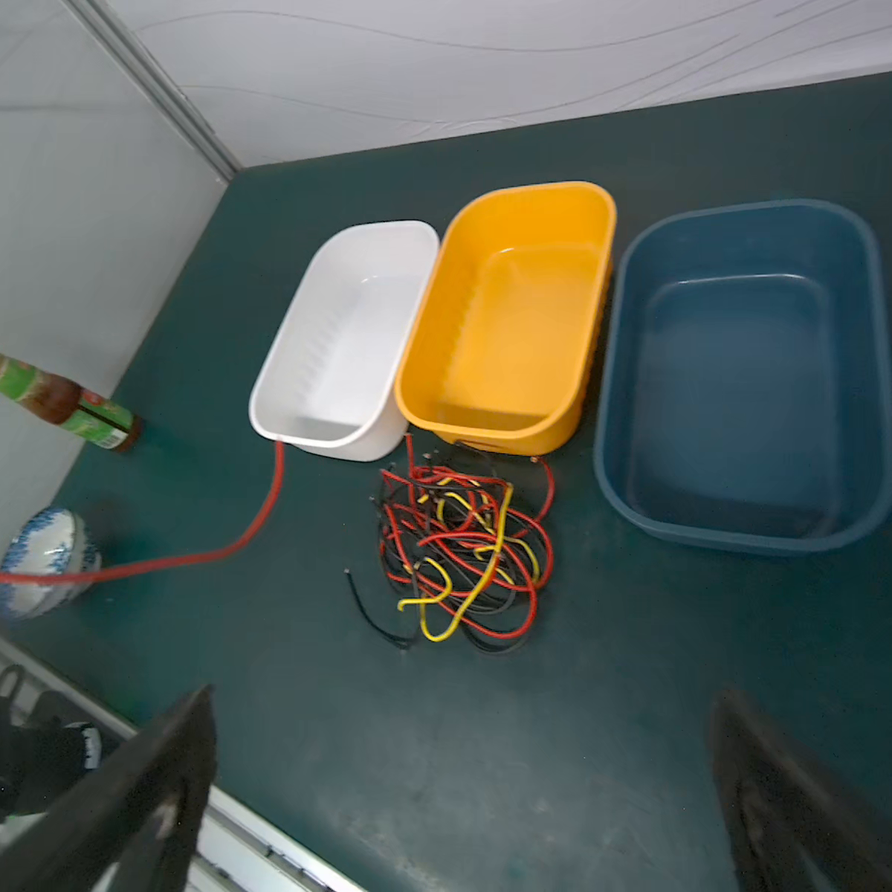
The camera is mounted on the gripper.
From the camera's view, the hand is located, with respect to the yellow bin at x=493, y=373, on the left.
Which way the blue tray at x=746, y=435 moves to reach the yellow bin at x=493, y=373, left or right in the image: left.
